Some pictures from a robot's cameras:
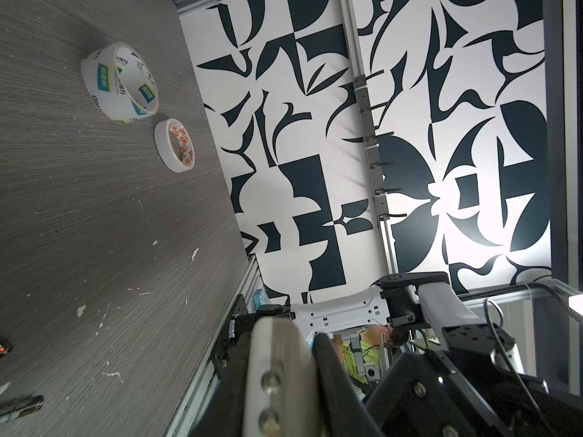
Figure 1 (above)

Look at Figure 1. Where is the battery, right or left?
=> left
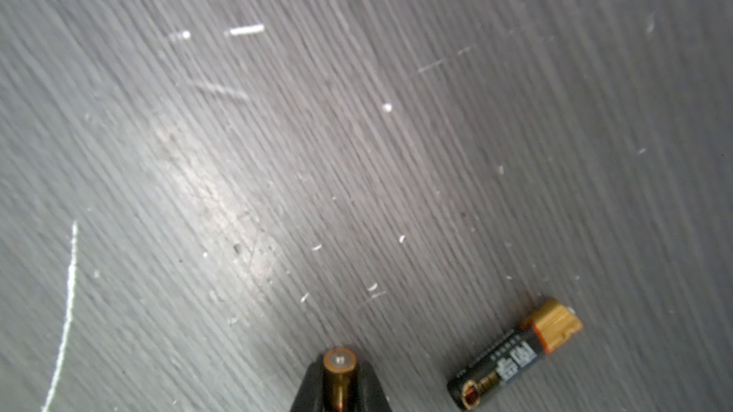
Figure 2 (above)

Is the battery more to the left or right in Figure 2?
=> right
